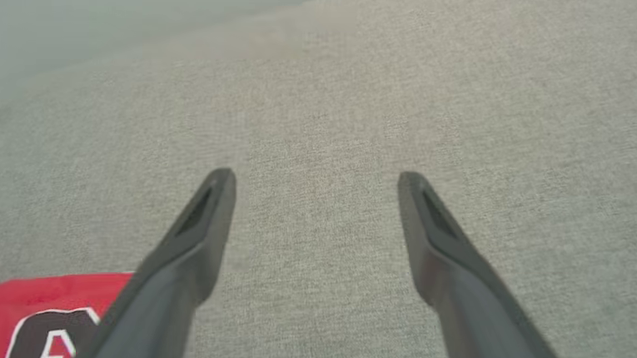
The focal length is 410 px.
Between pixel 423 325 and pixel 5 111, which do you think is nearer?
pixel 423 325

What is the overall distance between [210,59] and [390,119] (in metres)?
0.197

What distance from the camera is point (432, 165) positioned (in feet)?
0.783

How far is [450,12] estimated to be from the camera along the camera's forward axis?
334 millimetres

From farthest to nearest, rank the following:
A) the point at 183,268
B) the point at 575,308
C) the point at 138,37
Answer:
the point at 138,37 → the point at 575,308 → the point at 183,268

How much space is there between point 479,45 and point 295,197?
0.582 ft

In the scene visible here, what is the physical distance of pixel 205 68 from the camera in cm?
36.4

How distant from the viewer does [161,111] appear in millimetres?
333

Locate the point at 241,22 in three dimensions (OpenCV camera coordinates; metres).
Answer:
(-0.082, -0.167, 0.421)

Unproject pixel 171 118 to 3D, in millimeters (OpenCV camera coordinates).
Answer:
(-118, -48, 322)

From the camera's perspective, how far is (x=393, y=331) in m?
0.194

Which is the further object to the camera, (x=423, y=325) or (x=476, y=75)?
(x=476, y=75)

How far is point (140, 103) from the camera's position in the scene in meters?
0.351

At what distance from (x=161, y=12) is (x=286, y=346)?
618 millimetres

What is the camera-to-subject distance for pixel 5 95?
1.464 feet

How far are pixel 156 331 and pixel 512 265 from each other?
0.176 meters

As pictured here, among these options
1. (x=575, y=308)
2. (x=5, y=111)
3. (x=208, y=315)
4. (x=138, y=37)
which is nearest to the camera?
(x=575, y=308)

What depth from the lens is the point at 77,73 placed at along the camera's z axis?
434 mm

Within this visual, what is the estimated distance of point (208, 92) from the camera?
13.17 inches

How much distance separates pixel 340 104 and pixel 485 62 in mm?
104

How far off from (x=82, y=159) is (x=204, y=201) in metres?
0.276

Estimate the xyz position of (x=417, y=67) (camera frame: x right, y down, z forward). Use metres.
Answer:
(0.072, -0.082, 0.296)

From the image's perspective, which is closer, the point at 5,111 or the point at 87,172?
the point at 87,172
